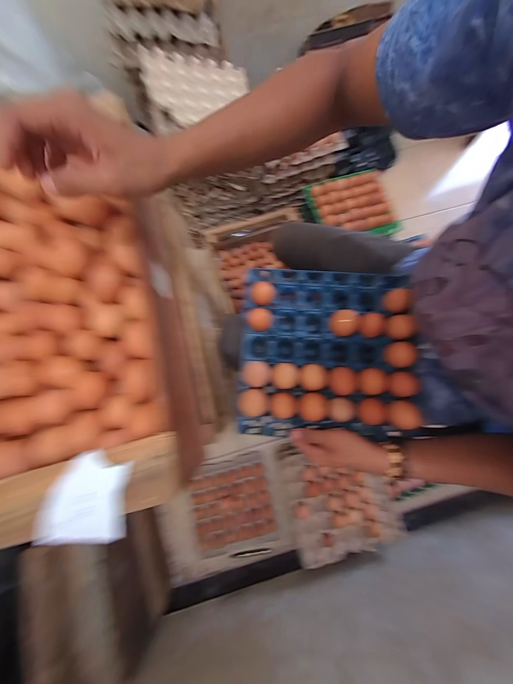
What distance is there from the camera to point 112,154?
8.20 inches

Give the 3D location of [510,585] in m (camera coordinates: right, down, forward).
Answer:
(0.573, 0.550, 0.537)

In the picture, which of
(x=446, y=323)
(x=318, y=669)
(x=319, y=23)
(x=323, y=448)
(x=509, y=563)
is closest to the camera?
(x=446, y=323)

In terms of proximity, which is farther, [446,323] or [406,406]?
[406,406]

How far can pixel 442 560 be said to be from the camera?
0.632m

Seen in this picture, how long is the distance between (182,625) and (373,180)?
1625 millimetres

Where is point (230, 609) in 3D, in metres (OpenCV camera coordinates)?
(-0.077, 0.806, 0.713)

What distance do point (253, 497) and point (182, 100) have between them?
129.3cm

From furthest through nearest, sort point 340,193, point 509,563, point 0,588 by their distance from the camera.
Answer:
1. point 340,193
2. point 509,563
3. point 0,588

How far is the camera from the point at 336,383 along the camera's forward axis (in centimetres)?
36.3

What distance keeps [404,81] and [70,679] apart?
103.6cm

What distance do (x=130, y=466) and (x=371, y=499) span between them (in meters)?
0.768

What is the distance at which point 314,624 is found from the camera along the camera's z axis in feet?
1.956

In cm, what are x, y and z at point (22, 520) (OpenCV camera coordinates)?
(-21.8, 16.6, 22.1)

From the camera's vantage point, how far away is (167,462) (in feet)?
0.754

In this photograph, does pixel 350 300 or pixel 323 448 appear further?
pixel 350 300

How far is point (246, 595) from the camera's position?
2.437ft

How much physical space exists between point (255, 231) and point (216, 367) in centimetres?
69.4

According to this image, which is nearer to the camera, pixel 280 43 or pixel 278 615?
pixel 278 615

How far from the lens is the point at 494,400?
1.005 feet

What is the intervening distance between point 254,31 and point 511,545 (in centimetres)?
197.7

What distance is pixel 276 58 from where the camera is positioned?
1108 millimetres

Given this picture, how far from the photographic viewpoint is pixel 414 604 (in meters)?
0.568
